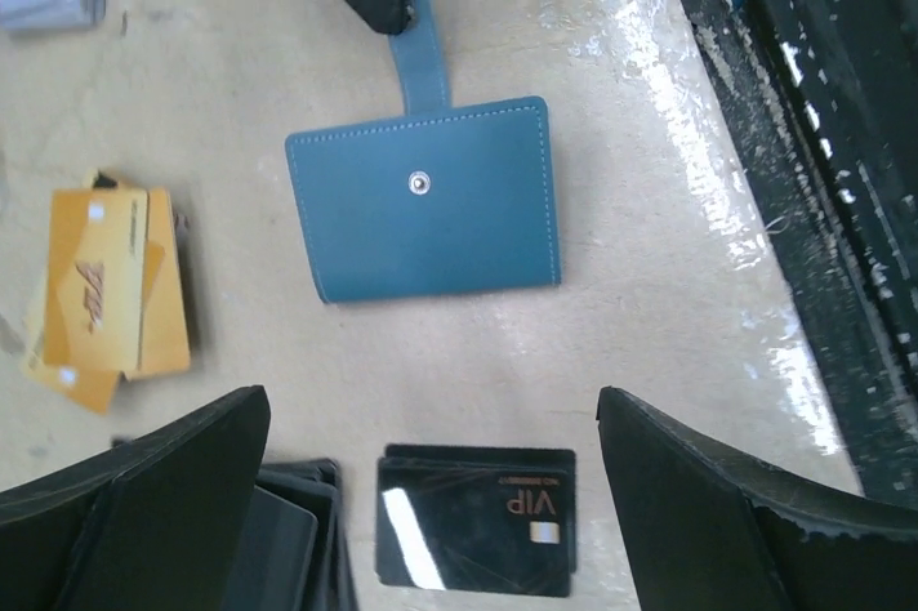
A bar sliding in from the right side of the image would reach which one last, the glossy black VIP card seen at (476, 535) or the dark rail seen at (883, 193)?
the glossy black VIP card
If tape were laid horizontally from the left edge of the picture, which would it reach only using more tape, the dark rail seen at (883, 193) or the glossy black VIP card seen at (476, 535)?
the dark rail
